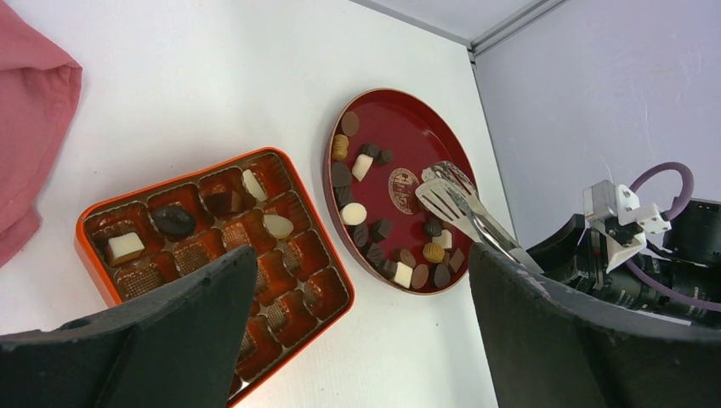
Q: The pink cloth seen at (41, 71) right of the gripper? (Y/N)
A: N.
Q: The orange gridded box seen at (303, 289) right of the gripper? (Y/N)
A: N.
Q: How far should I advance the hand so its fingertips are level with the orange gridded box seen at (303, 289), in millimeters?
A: ~85 mm.
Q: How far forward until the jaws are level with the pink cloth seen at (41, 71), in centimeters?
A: ~17.6 cm.
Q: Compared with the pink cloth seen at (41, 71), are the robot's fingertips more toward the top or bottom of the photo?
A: Bottom.
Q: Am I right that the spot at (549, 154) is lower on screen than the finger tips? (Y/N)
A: N.
